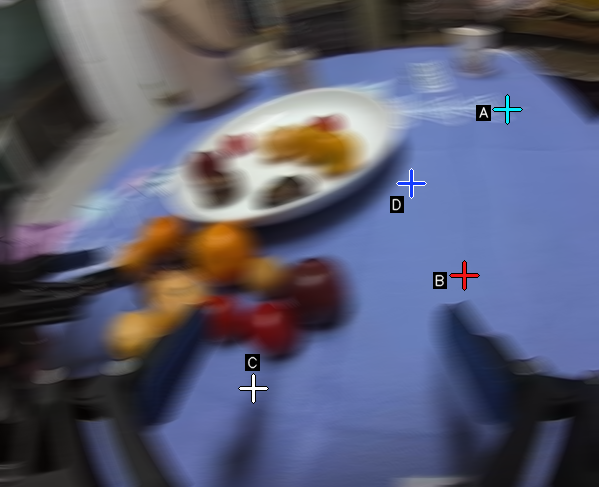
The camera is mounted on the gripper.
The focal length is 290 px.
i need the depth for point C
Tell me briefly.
Close to 158 millimeters.
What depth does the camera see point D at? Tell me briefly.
It's roughly 233 millimeters from the lens.
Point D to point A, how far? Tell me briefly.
Straight line: 207 millimeters.
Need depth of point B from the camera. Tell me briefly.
It's roughly 162 millimeters from the lens.
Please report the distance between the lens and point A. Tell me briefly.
267 millimeters or so.
